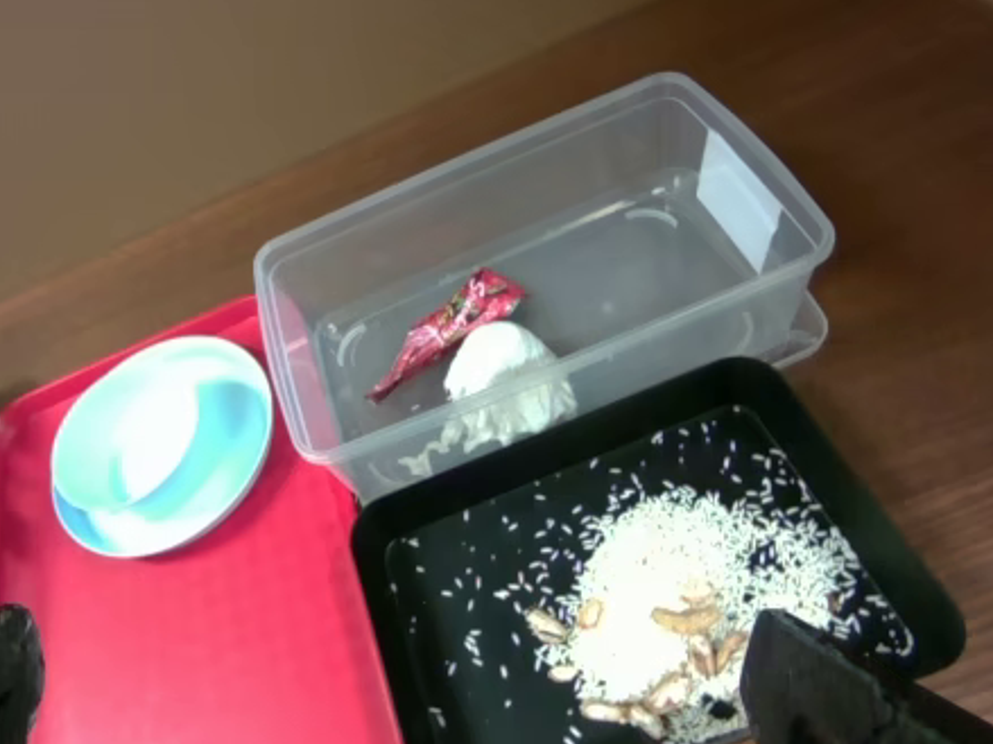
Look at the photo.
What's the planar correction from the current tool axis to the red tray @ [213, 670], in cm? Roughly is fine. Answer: 11 centimeters to the left, 29 centimeters down
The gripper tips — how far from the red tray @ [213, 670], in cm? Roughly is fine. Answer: around 41 centimeters
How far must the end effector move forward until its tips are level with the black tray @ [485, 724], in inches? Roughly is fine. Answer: around 8 inches
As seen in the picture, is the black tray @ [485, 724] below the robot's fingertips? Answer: yes
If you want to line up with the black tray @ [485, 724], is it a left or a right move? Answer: right
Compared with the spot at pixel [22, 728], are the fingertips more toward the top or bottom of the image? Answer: top
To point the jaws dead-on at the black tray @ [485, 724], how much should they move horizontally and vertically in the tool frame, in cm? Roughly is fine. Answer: 5 centimeters to the right, 27 centimeters down
